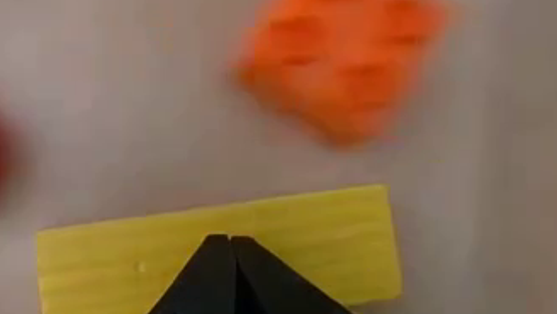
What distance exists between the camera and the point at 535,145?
126mm

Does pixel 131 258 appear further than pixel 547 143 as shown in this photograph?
No

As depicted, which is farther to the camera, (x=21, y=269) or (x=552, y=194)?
(x=552, y=194)

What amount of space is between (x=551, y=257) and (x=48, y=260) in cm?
10.2

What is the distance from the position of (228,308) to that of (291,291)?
11 mm

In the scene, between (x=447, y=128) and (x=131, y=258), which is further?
(x=447, y=128)

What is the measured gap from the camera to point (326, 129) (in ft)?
0.377

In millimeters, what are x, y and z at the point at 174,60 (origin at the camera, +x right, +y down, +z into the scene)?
(-21, -19, 109)

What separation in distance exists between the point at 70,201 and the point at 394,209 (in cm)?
6.5

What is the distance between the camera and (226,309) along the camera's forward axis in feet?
0.243

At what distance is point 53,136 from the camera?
10.1 cm

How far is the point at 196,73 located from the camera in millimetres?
109

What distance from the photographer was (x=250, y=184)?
0.360 ft

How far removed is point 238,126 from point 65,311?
4.8 cm

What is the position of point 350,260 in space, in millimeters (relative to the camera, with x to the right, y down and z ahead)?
(13, 20, 108)

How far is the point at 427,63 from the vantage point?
122 millimetres

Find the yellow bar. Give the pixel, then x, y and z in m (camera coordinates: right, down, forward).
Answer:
(140, 265), at (-0.025, 0.020, 0.098)

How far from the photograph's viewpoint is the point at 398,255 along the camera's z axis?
11.7cm
